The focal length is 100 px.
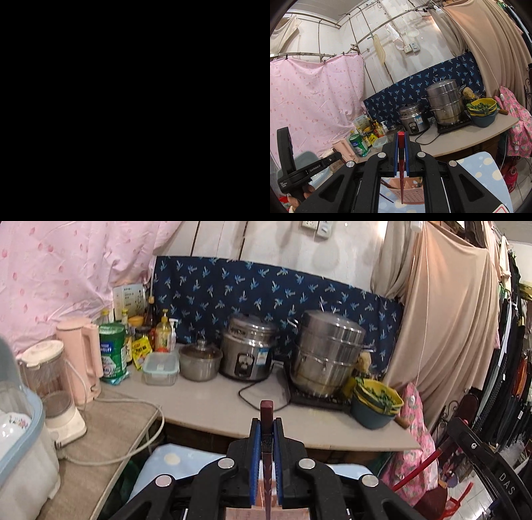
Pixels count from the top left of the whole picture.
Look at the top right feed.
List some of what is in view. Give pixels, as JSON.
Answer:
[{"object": "red chopstick", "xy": [401, 172]}]

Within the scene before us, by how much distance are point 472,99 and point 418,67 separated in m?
0.694

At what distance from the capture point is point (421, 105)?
0.920m

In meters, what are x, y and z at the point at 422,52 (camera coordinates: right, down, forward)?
(0.241, -0.676, 1.028)

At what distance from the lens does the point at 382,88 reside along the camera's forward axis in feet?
4.199

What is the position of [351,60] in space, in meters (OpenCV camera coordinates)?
(-0.642, -0.637, 1.074)

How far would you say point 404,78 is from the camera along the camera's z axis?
1.055m

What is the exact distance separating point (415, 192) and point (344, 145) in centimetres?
63.4

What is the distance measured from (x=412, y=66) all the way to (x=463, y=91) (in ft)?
2.114

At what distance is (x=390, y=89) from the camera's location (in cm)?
113.5

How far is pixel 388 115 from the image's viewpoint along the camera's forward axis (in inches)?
50.33

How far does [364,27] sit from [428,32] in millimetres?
969

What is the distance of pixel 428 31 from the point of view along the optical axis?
0.927m

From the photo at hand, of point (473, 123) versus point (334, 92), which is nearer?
point (473, 123)

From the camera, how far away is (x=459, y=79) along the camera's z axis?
901mm

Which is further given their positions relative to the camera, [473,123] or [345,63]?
[345,63]

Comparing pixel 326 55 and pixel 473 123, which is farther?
pixel 326 55

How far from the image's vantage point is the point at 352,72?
1105mm
